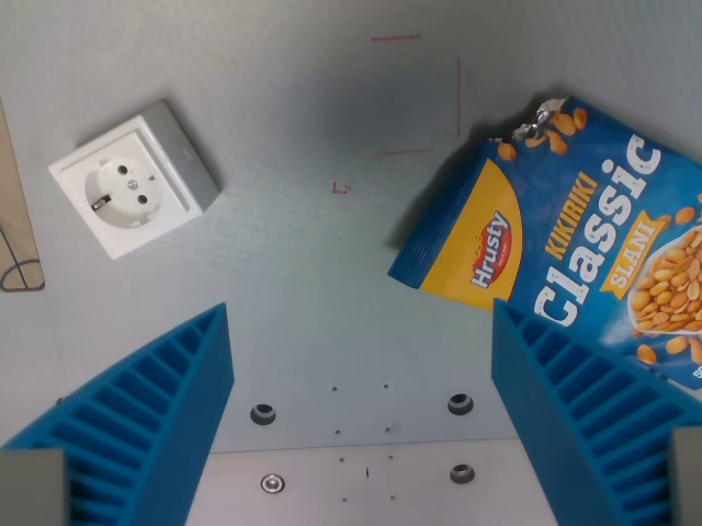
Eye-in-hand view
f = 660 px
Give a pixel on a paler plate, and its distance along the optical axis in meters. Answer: [362, 488], 0.52 m
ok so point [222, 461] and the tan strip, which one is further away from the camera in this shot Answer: point [222, 461]
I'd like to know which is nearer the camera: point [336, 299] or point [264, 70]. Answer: point [264, 70]
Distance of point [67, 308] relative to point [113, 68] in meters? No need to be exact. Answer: 0.16 m
